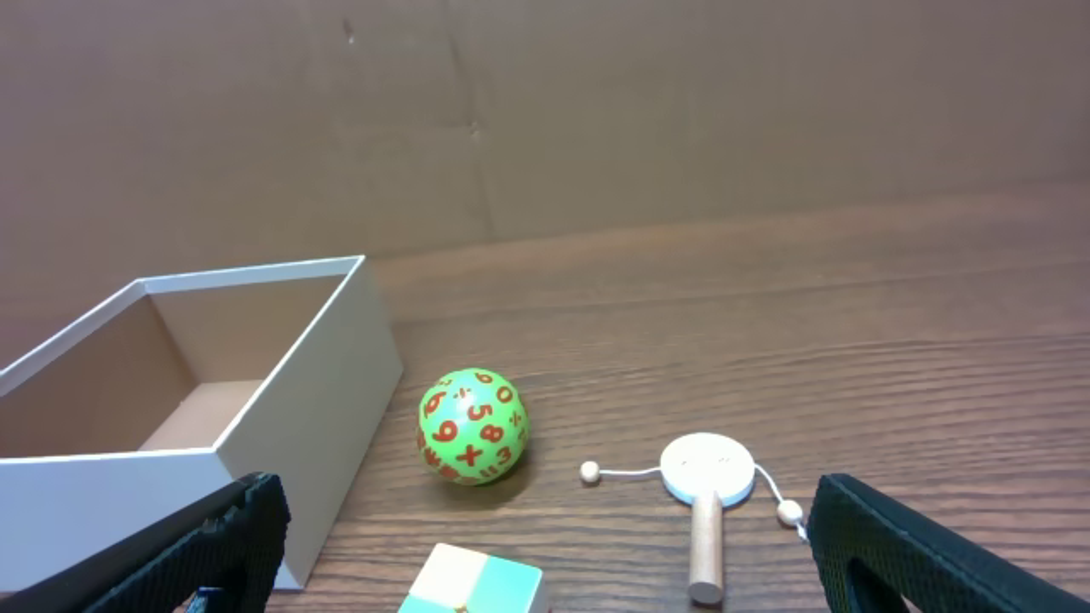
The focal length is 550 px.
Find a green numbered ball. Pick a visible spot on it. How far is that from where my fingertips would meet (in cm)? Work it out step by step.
Where the fingertips would meet: pixel (539, 507), depth ≈ 9.5 cm
Green numbered ball: pixel (474, 419), depth ≈ 29.7 cm
Ahead = object depth - fingertip depth = 29.7 - 9.5 = 20.2 cm
Right of the fingertips ≈ -3.5 cm
Down from the fingertips ≈ 2.7 cm
Distance = sqrt(ahead^2 + right^2 + down^2) = sqrt(20.2^2 + (-3.5)^2 + 2.7^2) = 20.7 cm
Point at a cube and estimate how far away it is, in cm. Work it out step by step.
Location: (470, 581)
Opposite edges: (418, 578), (542, 578)
Span in pixels = 542 - 418 = 124 px
Real span ≈ 5.2 cm
Distance from the camera = focal length * real span / span in pixels = 550 * 5.2 / 124 = 23.1 cm
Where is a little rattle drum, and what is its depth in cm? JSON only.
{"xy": [705, 467], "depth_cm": 30.5}
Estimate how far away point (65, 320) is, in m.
0.626
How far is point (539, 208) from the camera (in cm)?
60.9
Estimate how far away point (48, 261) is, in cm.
67.4
